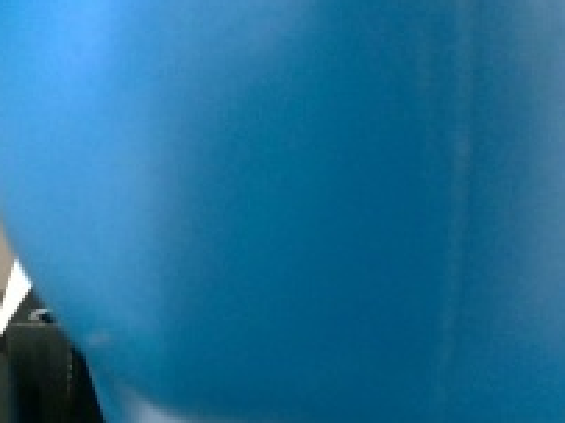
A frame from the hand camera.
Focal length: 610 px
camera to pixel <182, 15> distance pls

about 4.2 centimeters

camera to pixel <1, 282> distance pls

about 99.6 centimeters

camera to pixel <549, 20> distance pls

about 4.3 centimeters

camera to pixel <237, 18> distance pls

about 4.2 centimeters

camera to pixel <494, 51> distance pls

about 4.3 centimeters

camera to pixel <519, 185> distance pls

about 4.6 centimeters

